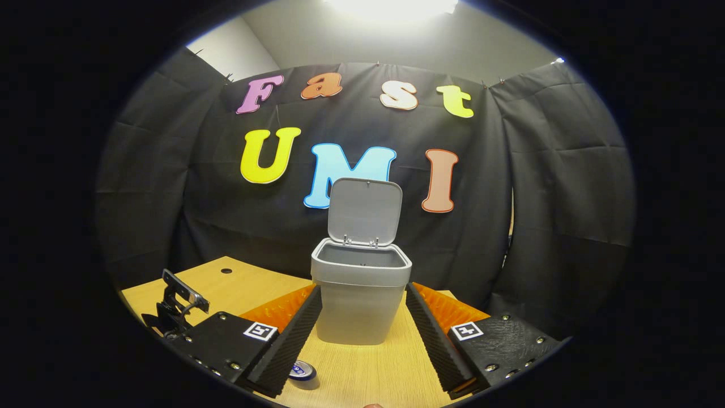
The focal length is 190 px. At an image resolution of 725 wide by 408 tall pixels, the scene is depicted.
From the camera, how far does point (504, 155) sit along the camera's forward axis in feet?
2.08

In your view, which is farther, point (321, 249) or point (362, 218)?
point (362, 218)

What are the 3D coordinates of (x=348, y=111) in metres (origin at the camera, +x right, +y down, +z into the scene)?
(-0.075, -0.508, 0.712)

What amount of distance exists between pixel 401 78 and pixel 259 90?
2.666ft

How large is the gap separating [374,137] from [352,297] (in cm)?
67.2

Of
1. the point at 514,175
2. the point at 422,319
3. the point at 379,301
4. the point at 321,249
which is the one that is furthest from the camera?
the point at 514,175

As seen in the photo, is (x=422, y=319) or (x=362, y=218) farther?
(x=362, y=218)

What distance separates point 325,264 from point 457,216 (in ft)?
2.16

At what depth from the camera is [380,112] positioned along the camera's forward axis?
0.71m

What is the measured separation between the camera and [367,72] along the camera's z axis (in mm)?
716

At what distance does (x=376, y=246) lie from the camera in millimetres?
514

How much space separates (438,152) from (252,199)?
2.847ft

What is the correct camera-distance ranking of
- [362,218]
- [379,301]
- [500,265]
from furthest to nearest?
[500,265] → [362,218] → [379,301]

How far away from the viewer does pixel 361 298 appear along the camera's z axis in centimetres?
30.5

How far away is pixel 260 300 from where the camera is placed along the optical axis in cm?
46.3

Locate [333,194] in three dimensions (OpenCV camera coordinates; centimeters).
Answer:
(-8.3, -4.5, 48.4)

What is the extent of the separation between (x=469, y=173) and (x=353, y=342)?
0.84m

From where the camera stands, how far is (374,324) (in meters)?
0.32

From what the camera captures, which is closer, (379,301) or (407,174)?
(379,301)

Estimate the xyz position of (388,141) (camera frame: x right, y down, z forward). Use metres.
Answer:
(0.100, -0.324, 0.707)

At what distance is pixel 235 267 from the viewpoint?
2.189 feet

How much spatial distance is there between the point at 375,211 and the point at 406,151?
1.244 feet

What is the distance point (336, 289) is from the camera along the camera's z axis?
0.983 feet
